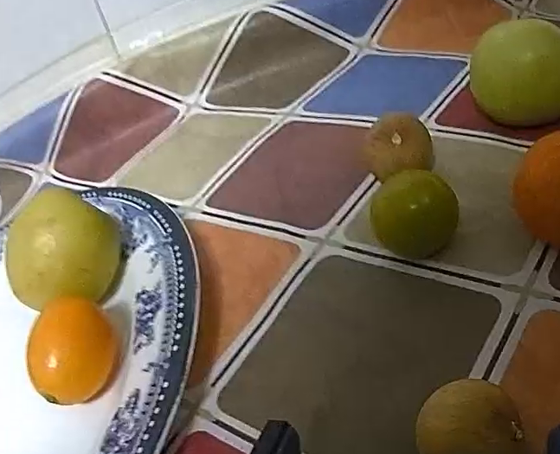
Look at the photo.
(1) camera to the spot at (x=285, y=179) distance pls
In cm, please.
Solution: Looks like 23.6 cm.
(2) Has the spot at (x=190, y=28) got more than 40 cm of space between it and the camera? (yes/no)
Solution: no
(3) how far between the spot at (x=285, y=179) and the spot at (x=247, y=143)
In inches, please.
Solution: Estimated: 1.8 in.
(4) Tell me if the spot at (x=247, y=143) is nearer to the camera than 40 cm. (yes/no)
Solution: yes
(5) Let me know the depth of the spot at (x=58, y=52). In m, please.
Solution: It's roughly 0.324 m from the lens.
